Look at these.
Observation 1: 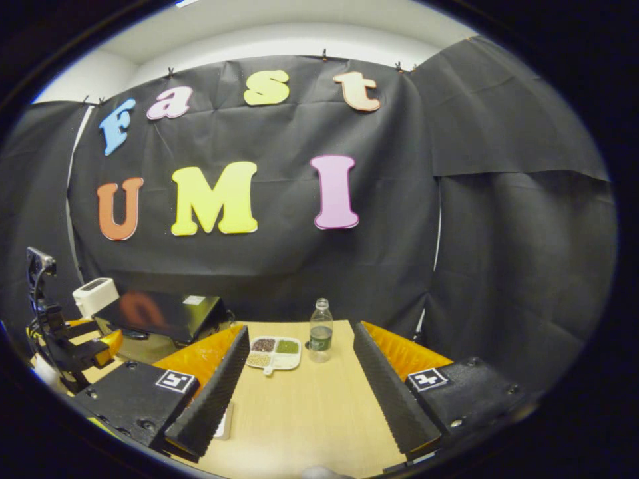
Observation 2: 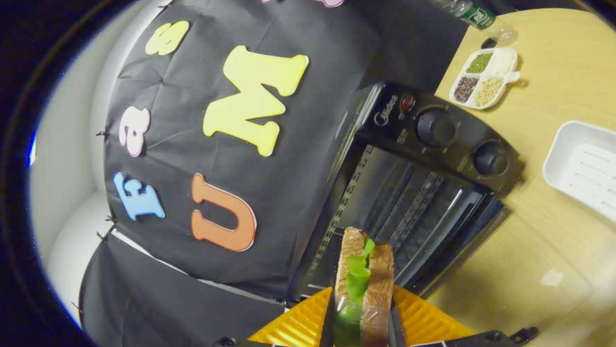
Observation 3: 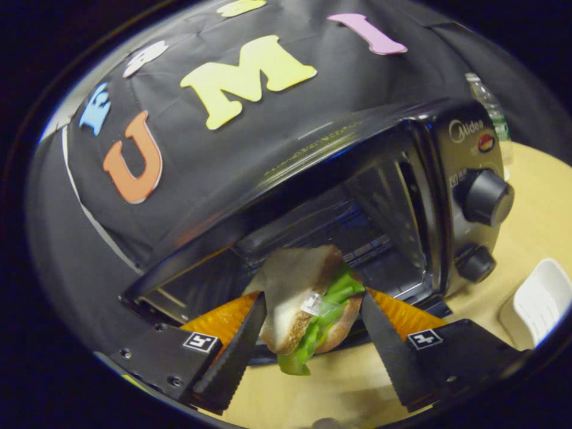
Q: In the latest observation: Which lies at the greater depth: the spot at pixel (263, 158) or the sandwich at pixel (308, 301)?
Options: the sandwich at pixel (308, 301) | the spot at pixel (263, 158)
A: the spot at pixel (263, 158)
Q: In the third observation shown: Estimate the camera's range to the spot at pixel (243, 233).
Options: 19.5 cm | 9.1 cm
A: 9.1 cm
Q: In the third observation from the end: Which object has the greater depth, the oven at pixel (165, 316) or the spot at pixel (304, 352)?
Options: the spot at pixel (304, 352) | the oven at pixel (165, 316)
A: the spot at pixel (304, 352)
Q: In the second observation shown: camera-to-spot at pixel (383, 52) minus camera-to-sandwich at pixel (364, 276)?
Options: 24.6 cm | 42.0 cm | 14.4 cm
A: 42.0 cm
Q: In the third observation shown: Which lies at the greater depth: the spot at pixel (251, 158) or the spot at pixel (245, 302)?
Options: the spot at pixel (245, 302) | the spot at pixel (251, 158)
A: the spot at pixel (251, 158)
